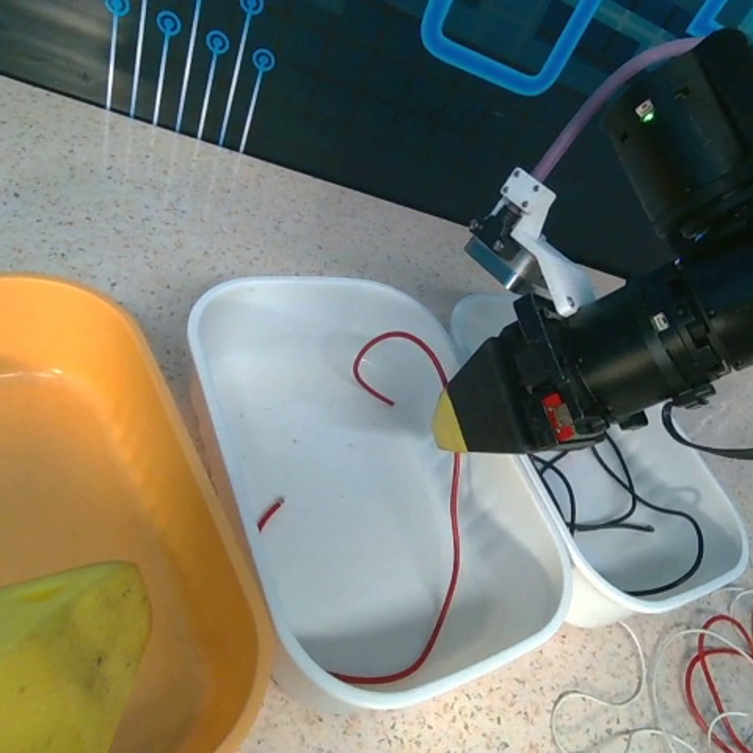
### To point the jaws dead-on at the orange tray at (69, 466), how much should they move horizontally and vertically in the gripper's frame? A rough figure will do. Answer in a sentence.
The sideways and vertical offset from the gripper's axis to the orange tray at (69, 466) is 19 cm left and 11 cm down.

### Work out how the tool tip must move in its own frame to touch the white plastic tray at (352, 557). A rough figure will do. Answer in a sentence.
Using the gripper's own axes, the move from the fingertips to the white plastic tray at (352, 557) is 5 cm left, 17 cm down and 19 cm forward.

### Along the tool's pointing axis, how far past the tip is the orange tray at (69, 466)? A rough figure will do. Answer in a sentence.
Ignoring sideways offset, the orange tray at (69, 466) is ahead of the fingertips along the gripper's axis by 18 cm.

